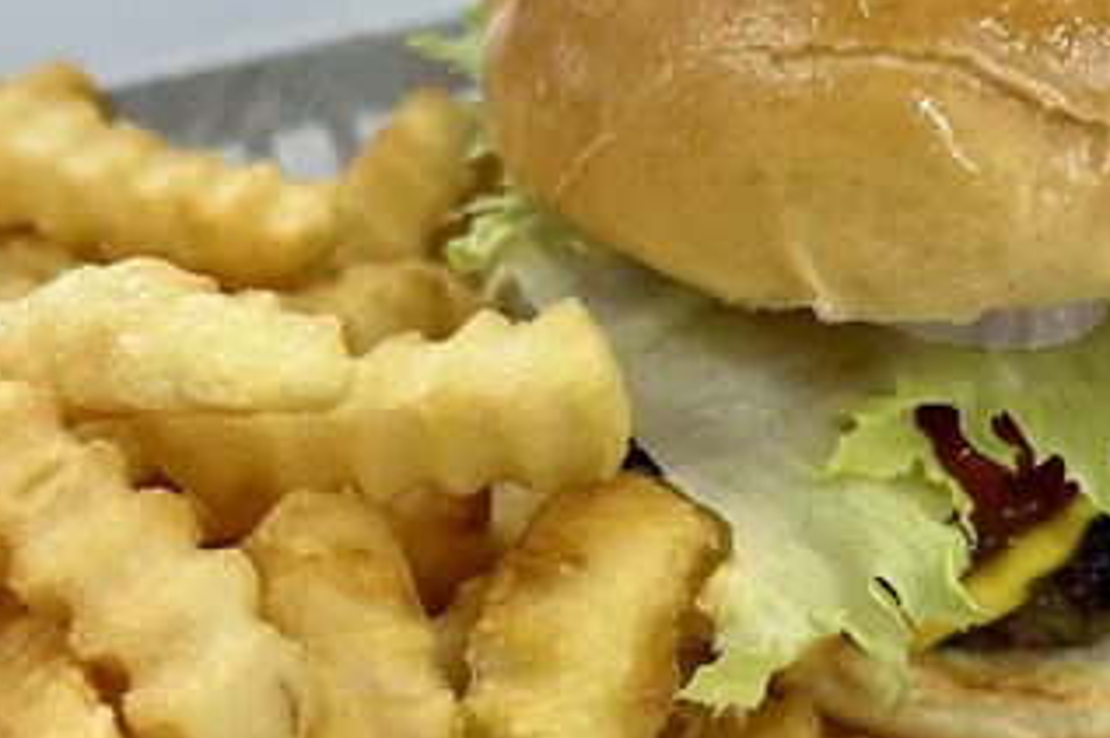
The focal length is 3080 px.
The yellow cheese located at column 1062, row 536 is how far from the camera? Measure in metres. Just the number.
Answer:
0.316
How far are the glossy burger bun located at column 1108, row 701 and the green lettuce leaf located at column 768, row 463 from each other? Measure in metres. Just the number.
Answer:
0.044
